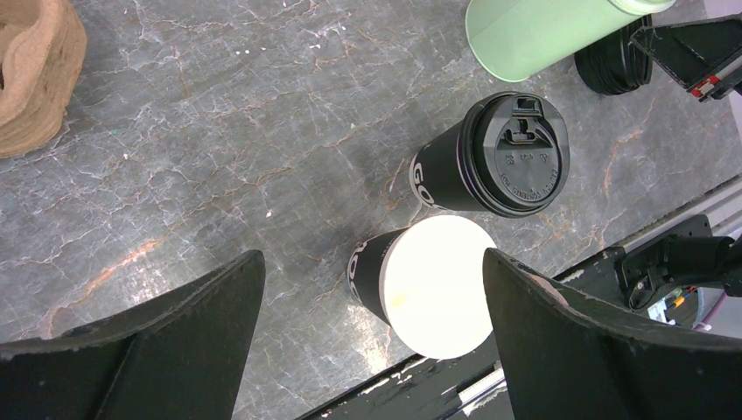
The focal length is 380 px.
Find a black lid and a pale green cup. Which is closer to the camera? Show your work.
Black lid: pixel (521, 146), depth ≈ 25.7 cm
Pale green cup: pixel (524, 32), depth ≈ 34.0 cm
Comparison: 25.7 < 34.0
Closer to the camera: black lid
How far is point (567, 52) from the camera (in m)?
0.35
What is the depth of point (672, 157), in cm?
52.2
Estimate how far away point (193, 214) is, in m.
0.28
